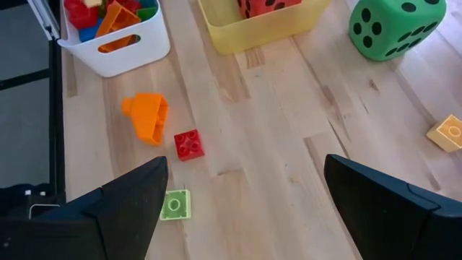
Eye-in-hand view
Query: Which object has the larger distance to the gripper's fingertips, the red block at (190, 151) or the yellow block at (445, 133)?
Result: The yellow block
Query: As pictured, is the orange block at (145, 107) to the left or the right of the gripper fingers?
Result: Left
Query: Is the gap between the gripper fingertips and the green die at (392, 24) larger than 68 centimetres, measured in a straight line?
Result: No
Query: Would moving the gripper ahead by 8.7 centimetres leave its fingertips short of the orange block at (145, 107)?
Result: Yes
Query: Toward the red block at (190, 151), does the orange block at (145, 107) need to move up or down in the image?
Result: Down
